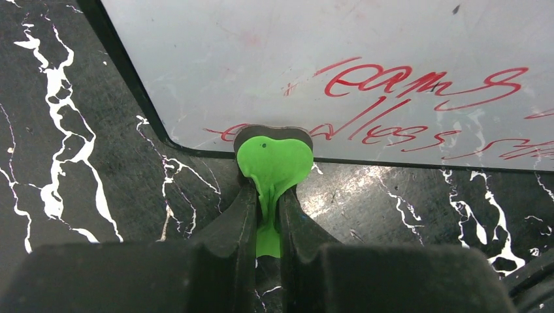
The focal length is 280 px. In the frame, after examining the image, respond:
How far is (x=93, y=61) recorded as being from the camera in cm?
17.0

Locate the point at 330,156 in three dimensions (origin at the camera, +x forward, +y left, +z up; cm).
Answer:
(17.3, -3.6, 0.2)

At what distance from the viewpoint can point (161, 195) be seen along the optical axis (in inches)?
6.78

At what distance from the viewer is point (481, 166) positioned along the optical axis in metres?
0.188

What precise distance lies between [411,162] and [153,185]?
16.2cm

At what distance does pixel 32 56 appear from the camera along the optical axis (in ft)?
0.545

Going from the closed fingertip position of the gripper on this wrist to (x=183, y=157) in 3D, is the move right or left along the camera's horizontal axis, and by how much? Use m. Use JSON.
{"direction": "left", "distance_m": 0.052}

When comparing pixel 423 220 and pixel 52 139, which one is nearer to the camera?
pixel 52 139

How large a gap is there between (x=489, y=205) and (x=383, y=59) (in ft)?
0.537

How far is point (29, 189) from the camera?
0.540ft

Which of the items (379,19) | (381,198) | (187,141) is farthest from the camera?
(381,198)

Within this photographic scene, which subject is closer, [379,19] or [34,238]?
[379,19]

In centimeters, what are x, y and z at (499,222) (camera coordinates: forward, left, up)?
(19.4, -15.9, -4.4)

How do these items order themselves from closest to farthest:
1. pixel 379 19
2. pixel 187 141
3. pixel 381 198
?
pixel 379 19
pixel 187 141
pixel 381 198

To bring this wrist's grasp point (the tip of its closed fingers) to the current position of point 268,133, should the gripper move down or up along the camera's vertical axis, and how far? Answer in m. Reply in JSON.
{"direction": "up", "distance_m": 0.029}

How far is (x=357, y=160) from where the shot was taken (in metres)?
0.179

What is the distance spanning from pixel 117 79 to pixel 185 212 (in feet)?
0.298

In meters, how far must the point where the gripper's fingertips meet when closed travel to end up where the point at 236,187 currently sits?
0.034

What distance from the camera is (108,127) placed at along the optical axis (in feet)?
0.557

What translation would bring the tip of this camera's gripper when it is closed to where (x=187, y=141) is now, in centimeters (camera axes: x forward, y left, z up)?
(1.4, 4.7, 2.8)

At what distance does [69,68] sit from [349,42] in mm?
167

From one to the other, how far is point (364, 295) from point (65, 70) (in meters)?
0.204

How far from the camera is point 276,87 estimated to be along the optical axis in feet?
0.365

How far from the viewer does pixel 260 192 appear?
128 mm

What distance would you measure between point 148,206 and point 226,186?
0.159ft

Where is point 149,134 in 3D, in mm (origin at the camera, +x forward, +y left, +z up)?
(172, 75, 16)

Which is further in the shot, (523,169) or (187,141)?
(523,169)
